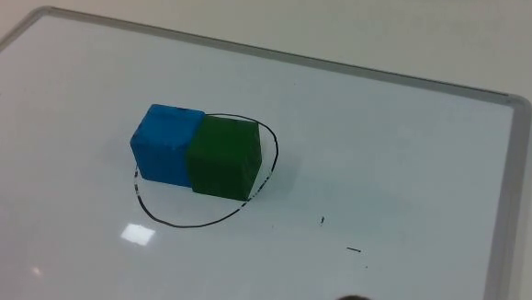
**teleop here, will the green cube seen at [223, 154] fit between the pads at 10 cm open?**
Yes

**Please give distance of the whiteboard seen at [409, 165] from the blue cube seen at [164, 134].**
Around 21.4 cm

